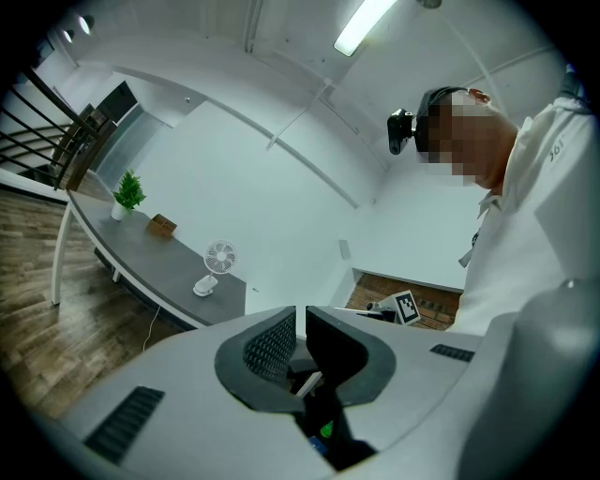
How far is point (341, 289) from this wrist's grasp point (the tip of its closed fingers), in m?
1.473

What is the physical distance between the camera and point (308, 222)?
1.476 m

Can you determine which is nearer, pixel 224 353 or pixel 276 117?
pixel 224 353

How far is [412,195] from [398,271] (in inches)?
34.21

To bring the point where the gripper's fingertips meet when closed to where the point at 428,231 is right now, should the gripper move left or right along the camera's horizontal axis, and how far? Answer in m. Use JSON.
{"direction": "right", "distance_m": 1.076}

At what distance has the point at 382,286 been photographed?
118.7 centimetres

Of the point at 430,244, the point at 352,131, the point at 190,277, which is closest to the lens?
the point at 190,277

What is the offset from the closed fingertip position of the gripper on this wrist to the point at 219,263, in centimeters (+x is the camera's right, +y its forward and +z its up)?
(-34.8, 45.1, -5.5)

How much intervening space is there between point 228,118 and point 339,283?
7.162 feet

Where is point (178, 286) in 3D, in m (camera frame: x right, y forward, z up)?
(-0.547, 0.514, -0.217)

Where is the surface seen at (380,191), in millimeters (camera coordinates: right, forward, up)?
(1127, 1765, 656)

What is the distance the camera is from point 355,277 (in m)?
1.483

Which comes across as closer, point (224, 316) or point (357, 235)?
point (224, 316)

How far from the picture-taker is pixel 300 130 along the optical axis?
142.0cm

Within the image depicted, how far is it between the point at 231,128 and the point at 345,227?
170.0 centimetres

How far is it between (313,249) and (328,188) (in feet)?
2.379

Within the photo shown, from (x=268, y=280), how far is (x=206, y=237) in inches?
27.50

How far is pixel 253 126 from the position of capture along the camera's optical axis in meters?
1.285

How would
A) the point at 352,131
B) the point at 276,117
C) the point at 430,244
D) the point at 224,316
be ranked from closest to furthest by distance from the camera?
the point at 224,316 < the point at 430,244 < the point at 276,117 < the point at 352,131

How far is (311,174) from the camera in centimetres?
150.5

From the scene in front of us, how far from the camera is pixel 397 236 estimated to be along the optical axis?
119.3 cm

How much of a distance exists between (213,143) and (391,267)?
2066 mm

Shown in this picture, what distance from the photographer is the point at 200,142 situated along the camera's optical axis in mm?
1106

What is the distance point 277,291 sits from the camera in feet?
4.400

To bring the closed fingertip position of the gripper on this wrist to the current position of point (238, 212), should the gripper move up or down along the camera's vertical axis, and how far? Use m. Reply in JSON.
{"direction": "up", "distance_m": 0.299}

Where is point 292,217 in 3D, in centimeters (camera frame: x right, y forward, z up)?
(-6.0, 142.0, 21.1)

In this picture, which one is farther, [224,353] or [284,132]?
[284,132]
